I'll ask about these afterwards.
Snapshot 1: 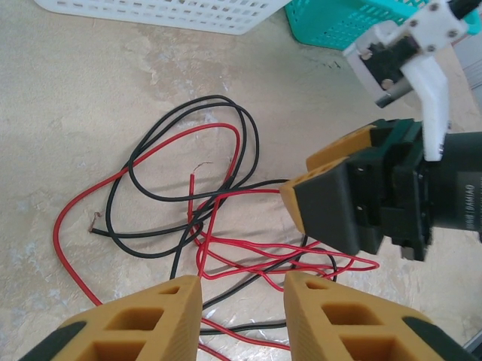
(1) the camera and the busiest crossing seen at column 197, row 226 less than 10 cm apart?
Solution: no
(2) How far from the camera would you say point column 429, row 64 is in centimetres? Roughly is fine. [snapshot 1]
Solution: 15 cm
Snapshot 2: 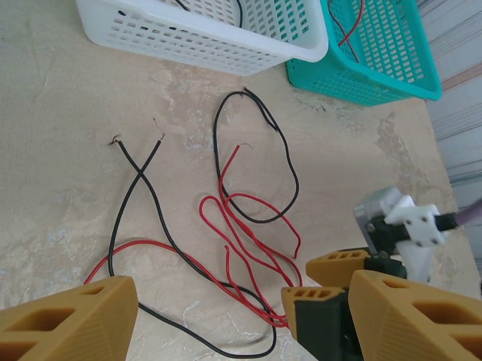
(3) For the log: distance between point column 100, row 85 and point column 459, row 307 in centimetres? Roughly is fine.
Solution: 31 cm
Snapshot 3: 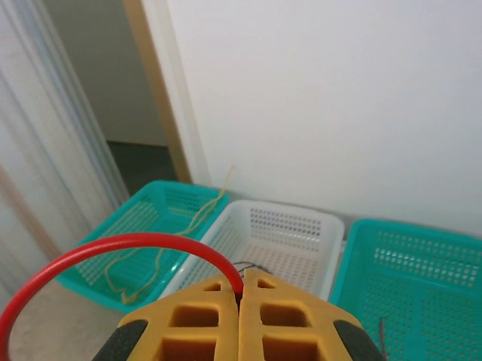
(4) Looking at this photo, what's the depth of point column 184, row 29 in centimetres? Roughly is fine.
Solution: 63 cm
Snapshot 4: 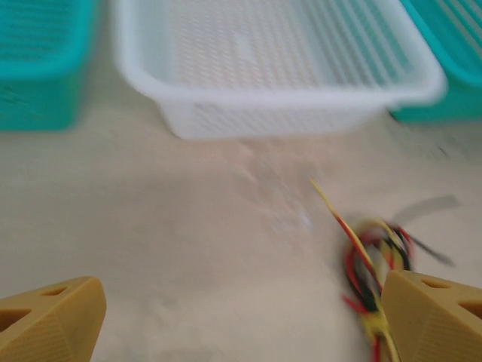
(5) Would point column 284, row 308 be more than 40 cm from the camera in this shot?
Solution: no
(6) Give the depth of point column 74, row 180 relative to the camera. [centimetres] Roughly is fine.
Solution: 25 cm
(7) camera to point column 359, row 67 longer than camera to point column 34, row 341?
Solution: yes
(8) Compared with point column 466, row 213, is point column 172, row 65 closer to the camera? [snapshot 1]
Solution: no
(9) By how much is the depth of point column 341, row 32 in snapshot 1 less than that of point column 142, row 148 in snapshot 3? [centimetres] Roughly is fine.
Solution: 274 cm
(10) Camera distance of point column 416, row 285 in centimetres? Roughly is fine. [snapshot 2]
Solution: 8 cm
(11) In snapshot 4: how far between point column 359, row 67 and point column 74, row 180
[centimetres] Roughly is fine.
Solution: 31 cm
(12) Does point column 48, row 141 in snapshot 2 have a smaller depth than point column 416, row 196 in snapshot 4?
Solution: yes
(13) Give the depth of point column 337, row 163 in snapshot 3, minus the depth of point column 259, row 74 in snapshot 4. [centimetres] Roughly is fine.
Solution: 30 cm
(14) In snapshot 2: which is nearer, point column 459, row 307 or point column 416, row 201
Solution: point column 459, row 307
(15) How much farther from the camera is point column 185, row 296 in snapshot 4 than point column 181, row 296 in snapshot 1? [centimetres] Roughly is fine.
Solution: 15 cm
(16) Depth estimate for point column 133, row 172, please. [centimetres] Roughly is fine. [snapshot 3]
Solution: 268 cm
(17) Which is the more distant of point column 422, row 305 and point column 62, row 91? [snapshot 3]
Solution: point column 62, row 91
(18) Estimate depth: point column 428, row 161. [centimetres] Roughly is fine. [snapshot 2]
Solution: 60 cm
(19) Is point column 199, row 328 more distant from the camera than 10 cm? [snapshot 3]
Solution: no
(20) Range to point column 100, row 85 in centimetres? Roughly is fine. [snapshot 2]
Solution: 28 cm
